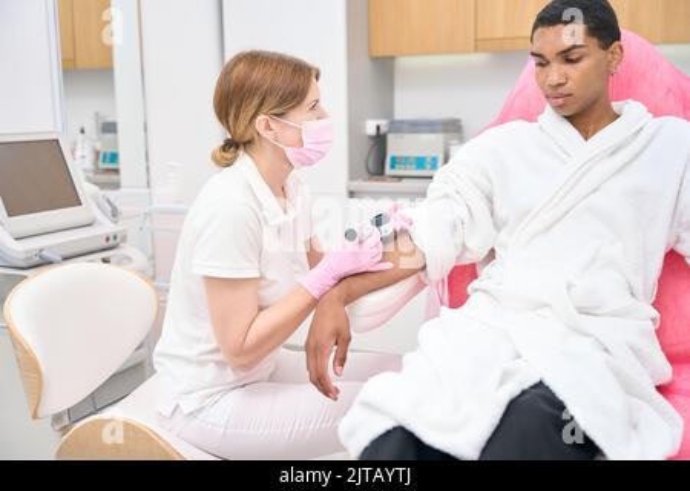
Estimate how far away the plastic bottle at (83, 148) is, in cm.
282.2
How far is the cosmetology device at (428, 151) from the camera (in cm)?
306.8
